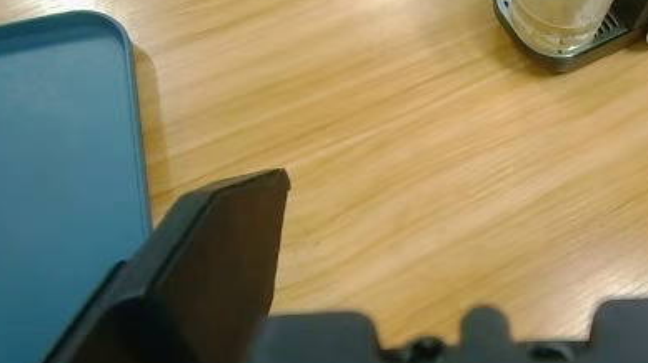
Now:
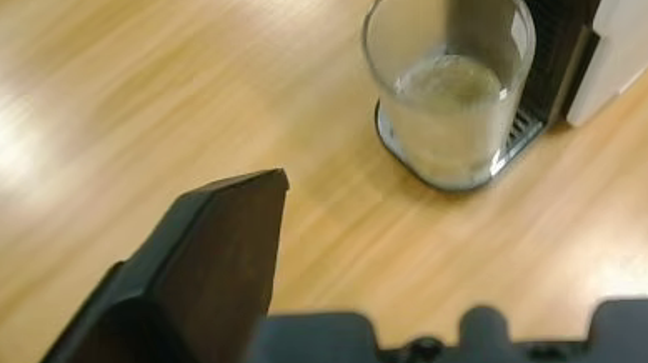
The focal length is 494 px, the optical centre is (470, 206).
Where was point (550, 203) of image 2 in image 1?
[614, 100]
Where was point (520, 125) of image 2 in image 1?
[609, 25]
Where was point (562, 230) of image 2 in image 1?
[618, 121]
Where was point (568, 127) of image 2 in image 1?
[646, 46]
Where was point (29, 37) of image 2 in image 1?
out of view
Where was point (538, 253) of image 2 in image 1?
[594, 132]
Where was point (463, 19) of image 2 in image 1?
out of view
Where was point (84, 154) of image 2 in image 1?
out of view
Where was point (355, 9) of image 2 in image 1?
out of view
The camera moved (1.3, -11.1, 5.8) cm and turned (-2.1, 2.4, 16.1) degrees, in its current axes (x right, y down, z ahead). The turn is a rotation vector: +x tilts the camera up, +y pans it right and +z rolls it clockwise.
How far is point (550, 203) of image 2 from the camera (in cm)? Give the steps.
Match in image 1: (614, 100)
Lens distortion: small
With the camera's turn undone = (614, 100) rotated by (2.1, -2.4, -16.1) degrees = (556, 49)
Disparity in y = 49 - 203 = -154 px
Pixels from centre = 49 - 206 = -157 px
Depth = (focal length * move down - pixels from centre * move ahead) / disparity = (494 * (-11.1) - (-157) * 5.8) / (-154) = (-5483.4 - (-910.6)) / (-154) = -4572.8 / (-154) = 29.7 cm
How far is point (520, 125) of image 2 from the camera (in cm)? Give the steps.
Match in image 1: (609, 25)
Lens distortion: small
With the camera's turn undone = (609, 25) rotated by (2.1, -2.4, -16.1) degrees = (531, -23)
Disparity in y = -23 - 125 = -148 px
Pixels from centre = -23 - 206 = -229 px
Depth = (focal length * move down - pixels from centre * move ahead) / disparity = (494 * (-11.1) - (-229) * 5.8) / (-148) = (-5483.4 - (-1328.2)) / (-148) = -4155.2 / (-148) = 28.1 cm
